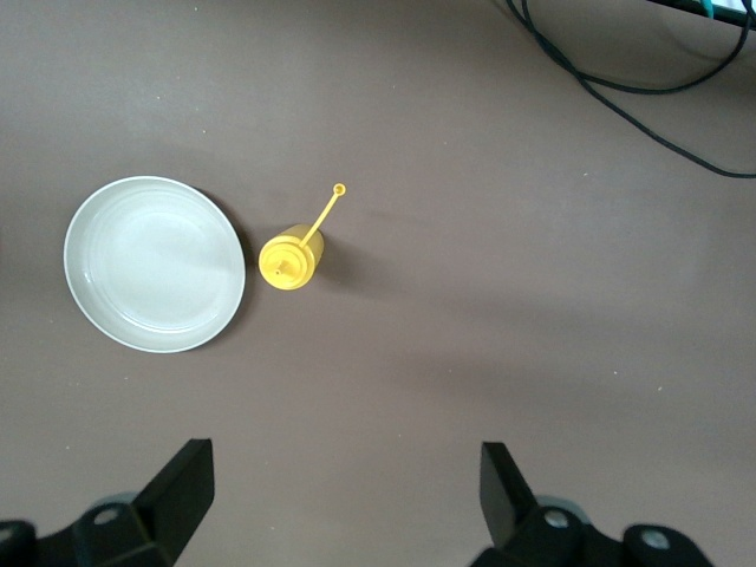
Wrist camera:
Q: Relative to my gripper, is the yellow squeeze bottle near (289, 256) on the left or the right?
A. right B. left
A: B
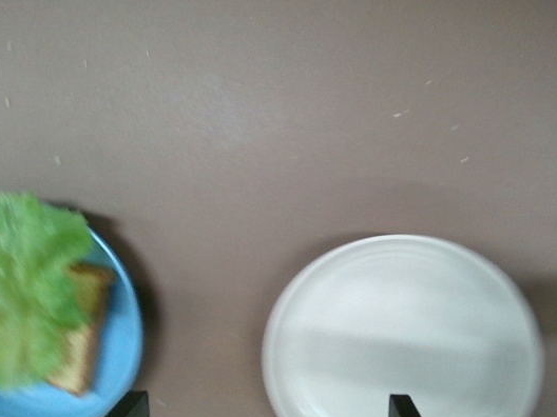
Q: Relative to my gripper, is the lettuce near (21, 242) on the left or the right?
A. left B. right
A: A
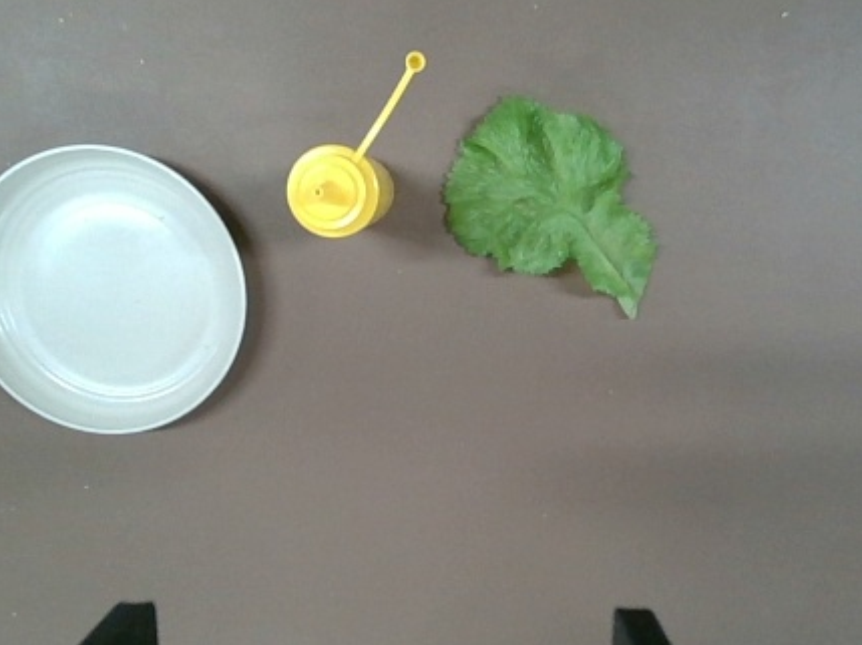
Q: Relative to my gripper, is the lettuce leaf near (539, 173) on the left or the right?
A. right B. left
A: A
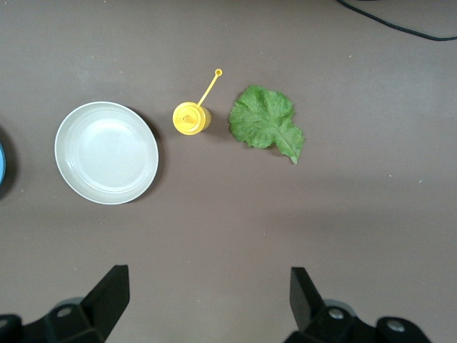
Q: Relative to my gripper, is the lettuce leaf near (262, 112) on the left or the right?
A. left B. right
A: B
